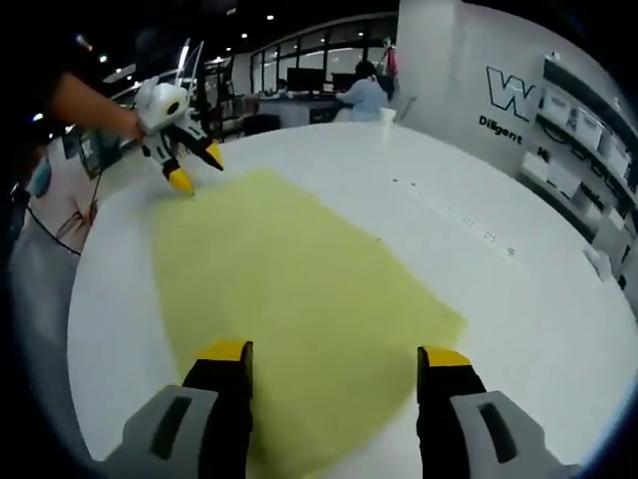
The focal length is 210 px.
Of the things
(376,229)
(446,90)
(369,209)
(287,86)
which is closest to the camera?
(376,229)

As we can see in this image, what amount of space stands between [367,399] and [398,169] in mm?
397

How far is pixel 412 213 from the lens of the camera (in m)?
0.274

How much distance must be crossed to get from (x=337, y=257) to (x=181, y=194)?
301mm

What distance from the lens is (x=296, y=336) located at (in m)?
0.138

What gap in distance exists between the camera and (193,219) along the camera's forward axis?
9.33 inches

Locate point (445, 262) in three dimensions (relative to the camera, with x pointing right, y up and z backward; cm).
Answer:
(12.5, -1.5, -20.9)

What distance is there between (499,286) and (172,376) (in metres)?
0.332

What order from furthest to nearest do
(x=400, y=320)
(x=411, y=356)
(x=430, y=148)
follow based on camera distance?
(x=430, y=148)
(x=400, y=320)
(x=411, y=356)

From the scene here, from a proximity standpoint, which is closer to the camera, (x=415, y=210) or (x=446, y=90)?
(x=415, y=210)

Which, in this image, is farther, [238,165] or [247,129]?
[247,129]

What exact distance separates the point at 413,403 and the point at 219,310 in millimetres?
161

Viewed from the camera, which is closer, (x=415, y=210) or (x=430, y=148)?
(x=415, y=210)

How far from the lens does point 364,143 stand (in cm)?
51.4

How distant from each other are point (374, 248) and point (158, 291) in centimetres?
23.0

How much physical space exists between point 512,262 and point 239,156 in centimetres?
55.6

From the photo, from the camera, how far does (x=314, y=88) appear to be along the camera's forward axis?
2219 millimetres

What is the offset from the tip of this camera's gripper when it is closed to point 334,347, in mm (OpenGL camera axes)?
(-9, -12, -6)

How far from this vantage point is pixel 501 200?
362 mm

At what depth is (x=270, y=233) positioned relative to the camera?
8.64 inches

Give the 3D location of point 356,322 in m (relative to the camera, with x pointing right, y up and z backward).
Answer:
(0.019, -0.054, -0.150)

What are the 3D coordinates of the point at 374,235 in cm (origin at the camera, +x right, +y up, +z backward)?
(4.8, 1.6, -23.2)

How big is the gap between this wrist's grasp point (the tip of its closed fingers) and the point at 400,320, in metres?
0.049

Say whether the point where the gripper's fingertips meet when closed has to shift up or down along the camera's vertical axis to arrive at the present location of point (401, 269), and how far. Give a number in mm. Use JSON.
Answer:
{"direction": "up", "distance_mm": 36}

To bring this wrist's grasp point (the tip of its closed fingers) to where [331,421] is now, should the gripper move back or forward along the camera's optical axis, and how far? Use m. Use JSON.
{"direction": "back", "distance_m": 0.032}

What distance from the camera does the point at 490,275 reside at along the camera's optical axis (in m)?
0.197

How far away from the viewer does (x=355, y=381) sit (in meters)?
0.116
